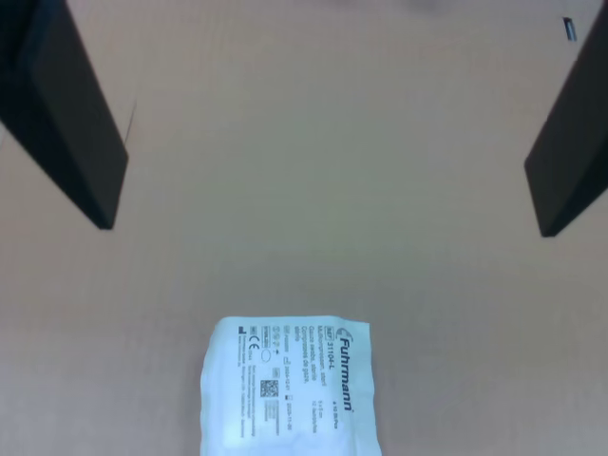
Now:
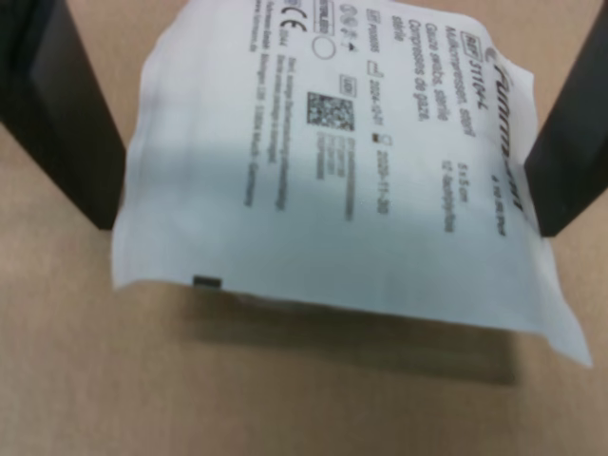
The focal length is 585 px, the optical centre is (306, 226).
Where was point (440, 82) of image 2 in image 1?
[313, 359]
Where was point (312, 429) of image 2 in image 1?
out of view
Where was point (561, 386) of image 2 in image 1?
out of view
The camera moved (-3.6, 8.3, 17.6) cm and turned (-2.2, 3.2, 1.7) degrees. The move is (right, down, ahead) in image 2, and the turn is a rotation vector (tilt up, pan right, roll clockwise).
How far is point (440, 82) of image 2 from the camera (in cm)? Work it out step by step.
In image 1: (313, 359)
Lens distortion: small
With the camera's turn undone = (313, 359) rotated by (2.2, -3.2, -1.7) degrees = (284, 336)
Shift in y = 336 - 82 = 254 px
Pixels from centre = 336 - 226 = 110 px
Depth = (focal length * move down - pixels from centre * move ahead) / shift = (585 * 8.3 - 110 * 17.6) / 254 = (4855.5 - 1936) / 254 = 2919.5 / 254 = 11.5 cm
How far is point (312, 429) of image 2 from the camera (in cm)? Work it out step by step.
In image 1: out of view, so can't triangulate
Depth ~ 10.7 cm
